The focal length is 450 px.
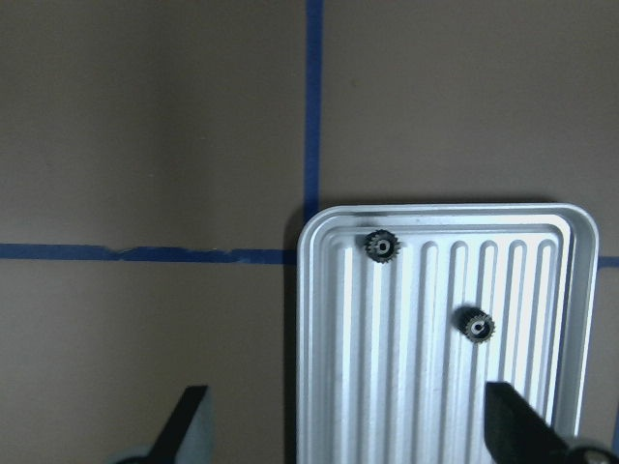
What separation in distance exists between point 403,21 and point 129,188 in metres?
0.202

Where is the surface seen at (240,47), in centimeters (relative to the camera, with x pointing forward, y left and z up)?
(27.5, 4.3, 11.4)

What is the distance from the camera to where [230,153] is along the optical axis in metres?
0.287

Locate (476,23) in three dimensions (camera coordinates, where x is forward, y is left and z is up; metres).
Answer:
(0.279, -0.103, 0.131)

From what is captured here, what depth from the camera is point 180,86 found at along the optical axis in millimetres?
278

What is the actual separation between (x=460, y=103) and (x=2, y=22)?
28.5cm

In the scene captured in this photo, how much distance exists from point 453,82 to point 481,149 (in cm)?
4.7

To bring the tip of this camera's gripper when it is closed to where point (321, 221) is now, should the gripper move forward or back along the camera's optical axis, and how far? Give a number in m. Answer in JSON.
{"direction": "forward", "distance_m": 0.128}

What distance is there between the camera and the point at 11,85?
273 millimetres

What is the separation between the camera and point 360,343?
309mm

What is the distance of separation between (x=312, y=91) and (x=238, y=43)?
0.054m

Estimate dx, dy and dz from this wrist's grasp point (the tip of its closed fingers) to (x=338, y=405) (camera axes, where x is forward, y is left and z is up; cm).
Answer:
(15.5, -0.7, -6.3)

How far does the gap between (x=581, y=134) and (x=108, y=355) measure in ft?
1.147

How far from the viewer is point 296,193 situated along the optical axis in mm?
293

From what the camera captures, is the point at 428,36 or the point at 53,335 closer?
the point at 428,36

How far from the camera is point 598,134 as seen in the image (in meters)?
0.295

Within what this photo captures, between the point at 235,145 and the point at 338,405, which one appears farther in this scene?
the point at 338,405

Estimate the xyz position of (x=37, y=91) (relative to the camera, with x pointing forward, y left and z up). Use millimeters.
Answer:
(274, 168, 87)

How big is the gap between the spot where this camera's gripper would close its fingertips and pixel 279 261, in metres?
0.149

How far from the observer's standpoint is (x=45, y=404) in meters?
0.311

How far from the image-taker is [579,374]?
0.312 metres

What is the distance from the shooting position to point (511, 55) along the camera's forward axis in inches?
11.15

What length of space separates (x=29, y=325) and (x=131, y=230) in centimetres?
9.6

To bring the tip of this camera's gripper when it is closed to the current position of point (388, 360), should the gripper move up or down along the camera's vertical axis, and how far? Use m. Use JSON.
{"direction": "down", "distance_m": 0.030}
